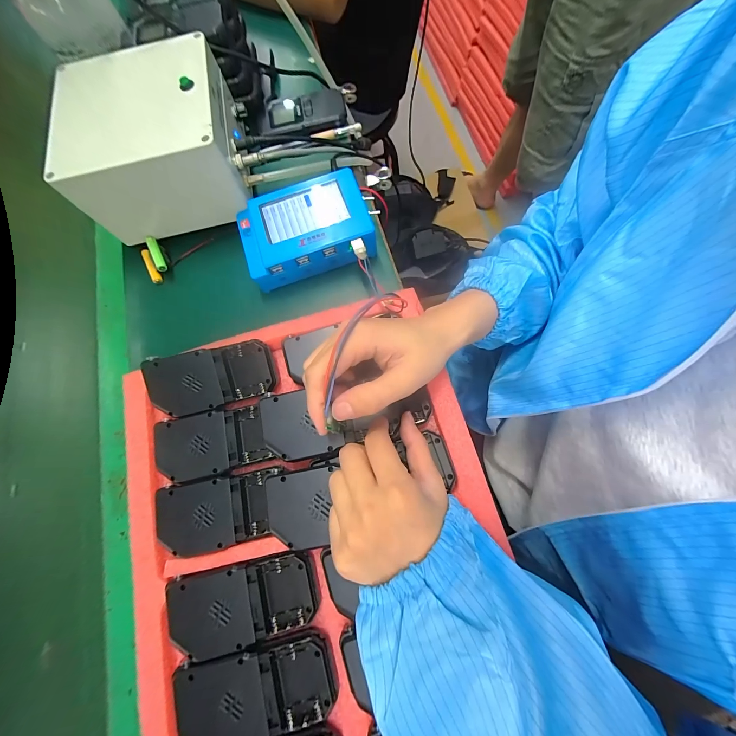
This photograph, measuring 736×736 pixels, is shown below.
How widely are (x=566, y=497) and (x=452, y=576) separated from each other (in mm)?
183

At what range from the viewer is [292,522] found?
0.239 m

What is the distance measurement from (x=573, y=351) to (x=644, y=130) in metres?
0.146

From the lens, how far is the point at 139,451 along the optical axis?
0.287 metres

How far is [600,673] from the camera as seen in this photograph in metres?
0.171

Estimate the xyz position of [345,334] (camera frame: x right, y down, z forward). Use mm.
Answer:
(-15, -23, 210)

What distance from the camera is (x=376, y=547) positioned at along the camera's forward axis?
188 millimetres

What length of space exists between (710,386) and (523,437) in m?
0.209

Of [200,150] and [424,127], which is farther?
[424,127]

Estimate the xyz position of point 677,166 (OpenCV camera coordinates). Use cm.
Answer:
(18.2, -11.9, 18.2)

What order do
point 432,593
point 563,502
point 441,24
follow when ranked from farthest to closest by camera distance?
point 441,24 → point 563,502 → point 432,593

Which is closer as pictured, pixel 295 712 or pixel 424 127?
pixel 295 712

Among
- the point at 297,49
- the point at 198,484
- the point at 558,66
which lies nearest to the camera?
the point at 198,484

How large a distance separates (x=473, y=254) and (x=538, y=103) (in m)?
0.291

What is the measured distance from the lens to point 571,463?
0.957 ft

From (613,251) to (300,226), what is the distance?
10.88 inches

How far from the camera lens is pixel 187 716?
22.8 centimetres

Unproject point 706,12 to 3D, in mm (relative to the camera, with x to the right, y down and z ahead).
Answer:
(198, -208, 181)

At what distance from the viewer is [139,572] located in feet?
0.850

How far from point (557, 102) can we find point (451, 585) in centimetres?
79.8

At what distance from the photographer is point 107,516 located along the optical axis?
296mm

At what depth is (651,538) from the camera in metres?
0.204
